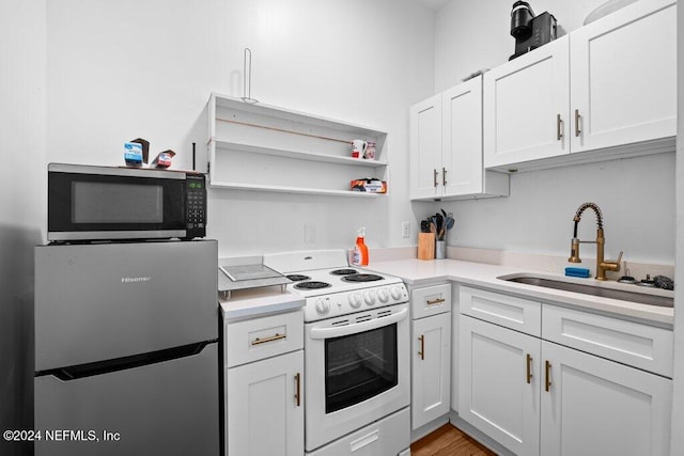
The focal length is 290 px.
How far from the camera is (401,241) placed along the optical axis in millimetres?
2508

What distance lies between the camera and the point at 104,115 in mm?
1474

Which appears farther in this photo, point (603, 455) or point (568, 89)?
point (568, 89)

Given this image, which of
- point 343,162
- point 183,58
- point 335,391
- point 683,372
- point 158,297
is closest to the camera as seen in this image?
point 683,372

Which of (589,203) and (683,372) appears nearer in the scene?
(683,372)

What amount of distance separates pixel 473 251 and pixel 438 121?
1062 mm

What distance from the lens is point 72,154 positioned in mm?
1418

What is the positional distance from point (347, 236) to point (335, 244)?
13cm

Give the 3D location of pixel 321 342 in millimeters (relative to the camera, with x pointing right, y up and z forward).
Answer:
(-95, -521, 1338)

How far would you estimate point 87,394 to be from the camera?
923 millimetres

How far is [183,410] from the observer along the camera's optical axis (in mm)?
1069

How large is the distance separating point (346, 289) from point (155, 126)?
1.35 metres

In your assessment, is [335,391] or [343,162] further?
[343,162]

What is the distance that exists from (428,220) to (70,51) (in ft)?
8.19

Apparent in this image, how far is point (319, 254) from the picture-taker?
2049mm

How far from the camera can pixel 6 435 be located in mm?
953

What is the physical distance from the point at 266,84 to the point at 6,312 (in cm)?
165

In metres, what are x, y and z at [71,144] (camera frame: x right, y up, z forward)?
(-1.30, 0.40, 1.41)

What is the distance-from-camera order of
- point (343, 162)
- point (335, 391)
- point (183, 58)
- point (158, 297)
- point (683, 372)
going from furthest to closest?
point (343, 162)
point (183, 58)
point (335, 391)
point (158, 297)
point (683, 372)

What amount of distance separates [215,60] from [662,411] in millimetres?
2608

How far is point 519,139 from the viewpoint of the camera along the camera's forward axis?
1.76m

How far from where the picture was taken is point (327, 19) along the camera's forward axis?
2146mm

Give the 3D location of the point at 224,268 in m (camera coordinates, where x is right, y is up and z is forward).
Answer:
(-0.65, -0.23, 1.64)
